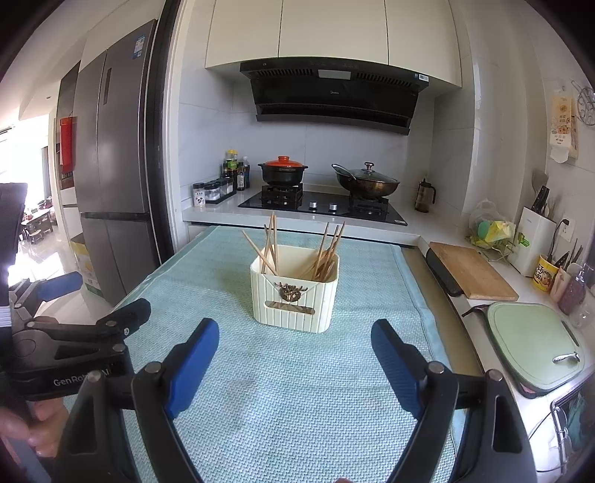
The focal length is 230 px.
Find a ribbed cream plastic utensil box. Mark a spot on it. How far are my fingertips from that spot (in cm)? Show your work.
Where the fingertips would meet: at (296, 320), depth: about 12.9 cm
Ribbed cream plastic utensil box: at (308, 314), depth: about 42.5 cm
Forward = object depth - fingertip depth = 42.5 - 12.9 = 29.6 cm
Right of the fingertips: about 2.7 cm
Down from the fingertips: about 7.2 cm
Total distance = sqrt(forward^2 + right^2 + down^2) = sqrt(29.6^2 + 2.7^2 + 7.2^2) = 30.6 cm
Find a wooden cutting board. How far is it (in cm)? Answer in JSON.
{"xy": [478, 279], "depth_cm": 48.6}
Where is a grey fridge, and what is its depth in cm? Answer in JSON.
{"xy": [121, 227], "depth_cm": 99.7}
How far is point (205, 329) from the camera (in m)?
0.11
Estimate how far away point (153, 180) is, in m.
0.83
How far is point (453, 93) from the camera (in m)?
0.72
